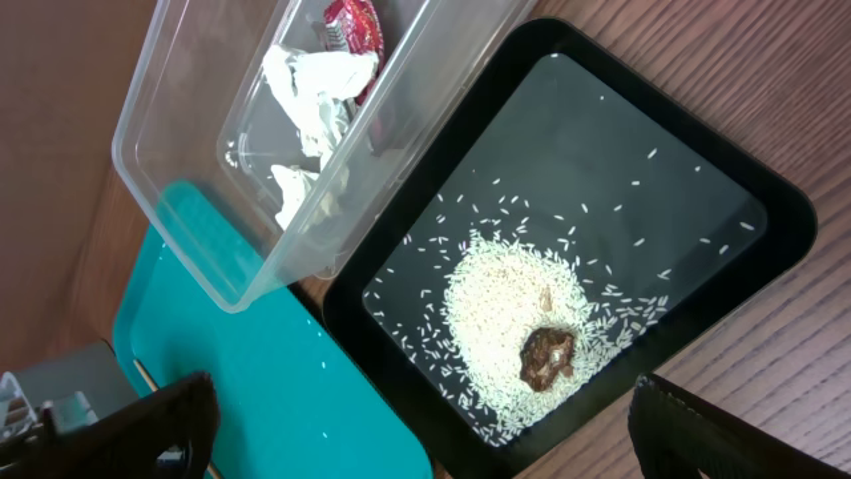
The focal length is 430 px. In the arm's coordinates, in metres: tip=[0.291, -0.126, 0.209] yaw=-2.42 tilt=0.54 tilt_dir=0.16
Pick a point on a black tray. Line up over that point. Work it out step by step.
Black tray: at (737, 185)
Going straight down, the gripper lands at: (572, 248)
Offset right in the picture: about 0.086 m
Offset up in the picture: about 0.043 m
Picture right, in the arm's axes = (cos(yaw), sin(yaw)) = (cos(-2.42), sin(-2.42)) = (-0.751, -0.661)
Picture up, in the arm's axes = (-sin(yaw), cos(yaw)) = (0.661, -0.751)
Move = offset right * picture right + offset up * picture up = 0.086 * (-0.751, -0.661) + 0.043 * (0.661, -0.751) = (-0.036, -0.089) m
Target = tip + move = (0.291, -0.126) + (-0.036, -0.089) = (0.255, -0.215) m
Length of the move = sqrt((-0.036)^2 + (-0.089)^2) = 0.096 m
Lined up already (within 0.02 m)? 0.096 >= 0.02, so no
